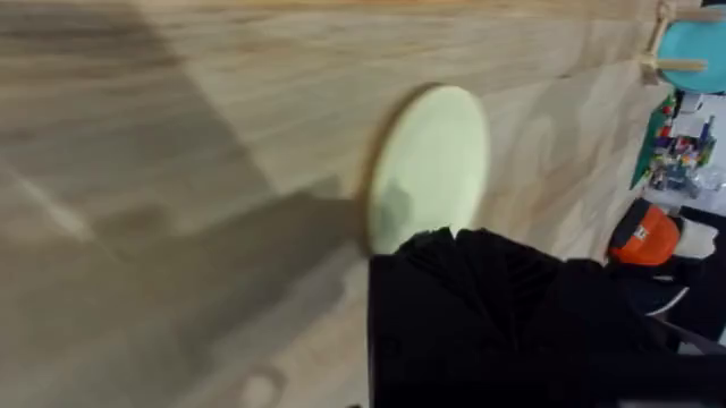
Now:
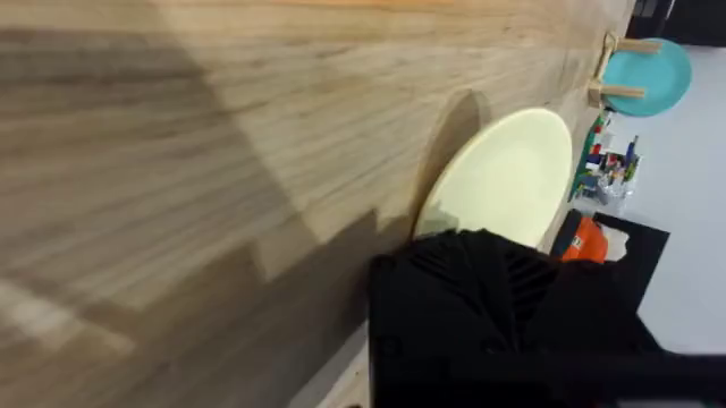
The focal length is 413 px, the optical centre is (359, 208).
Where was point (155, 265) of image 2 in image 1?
[100, 174]
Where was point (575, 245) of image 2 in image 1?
[638, 235]
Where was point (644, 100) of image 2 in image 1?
[706, 74]
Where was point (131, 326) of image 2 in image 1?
[84, 216]
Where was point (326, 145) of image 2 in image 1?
[257, 97]
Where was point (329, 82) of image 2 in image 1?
[252, 43]
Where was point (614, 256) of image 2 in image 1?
[698, 252]
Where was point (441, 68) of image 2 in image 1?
[391, 35]
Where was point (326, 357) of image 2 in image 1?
[286, 286]
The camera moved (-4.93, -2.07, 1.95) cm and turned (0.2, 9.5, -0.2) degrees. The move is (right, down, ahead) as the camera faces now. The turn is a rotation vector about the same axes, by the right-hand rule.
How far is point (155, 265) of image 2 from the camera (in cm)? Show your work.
Same point in image 1: (100, 174)
Lens distortion: small
With the camera's turn undone = (100, 174) rotated by (-0.2, -9.5, 0.2) degrees = (-7, 170)
Disparity in x = -7 − 155 = -162 px
Pixels from centre = -7 − 359 = -366 px
Depth = (focal length × move right − pixels from centre × move ahead) / disparity = (413 × (-4.93) − (-366) × 1.95) / (-162) = (-2036.09 − (-713.7)) / (-162) = -1322.39 / (-162) = 8.2 cm
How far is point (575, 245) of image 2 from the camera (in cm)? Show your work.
Same point in image 1: (638, 235)
Lens distortion: small
With the camera's turn undone = (638, 235) rotated by (-0.2, -9.5, 0.2) degrees = (548, 235)
Disparity in x = 548 − 575 = -27 px
Pixels from centre = 548 − 359 = 189 px
Depth = (focal length × move right − pixels from centre × move ahead) / disparity = (413 × (-4.93) − 189 × 1.95) / (-27) = (-2036.09 − 368.55) / (-27) = -2404.64 / (-27) = 89.1 cm
